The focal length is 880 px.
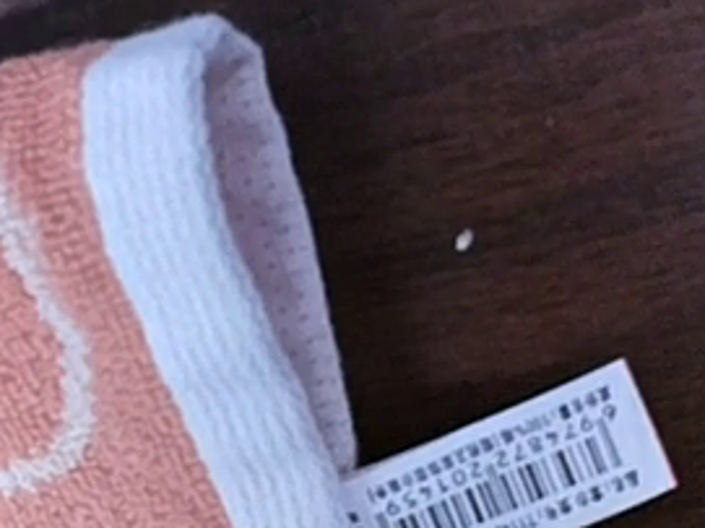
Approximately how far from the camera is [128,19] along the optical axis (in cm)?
9.9

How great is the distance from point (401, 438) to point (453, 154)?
32 millimetres

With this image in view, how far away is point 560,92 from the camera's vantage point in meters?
0.089

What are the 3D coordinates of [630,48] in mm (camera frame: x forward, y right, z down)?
(87, 29, -22)

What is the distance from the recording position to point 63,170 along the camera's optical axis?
90 mm

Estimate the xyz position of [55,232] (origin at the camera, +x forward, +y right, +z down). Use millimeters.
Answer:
(91, -32, -3)

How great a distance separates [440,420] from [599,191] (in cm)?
3.1

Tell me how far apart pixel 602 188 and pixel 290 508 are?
0.046 metres

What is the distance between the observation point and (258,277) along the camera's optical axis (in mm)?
92

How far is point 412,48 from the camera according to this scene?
9.2 centimetres

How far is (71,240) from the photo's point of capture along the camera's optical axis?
0.298 feet

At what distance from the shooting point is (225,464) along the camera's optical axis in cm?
9.0

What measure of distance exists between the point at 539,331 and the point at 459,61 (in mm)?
30

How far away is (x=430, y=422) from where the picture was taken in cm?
9.8

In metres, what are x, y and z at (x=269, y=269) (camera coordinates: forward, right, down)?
(0.093, -0.009, 0.001)

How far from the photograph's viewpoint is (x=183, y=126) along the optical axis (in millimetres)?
85

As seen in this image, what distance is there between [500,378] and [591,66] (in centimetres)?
3.5
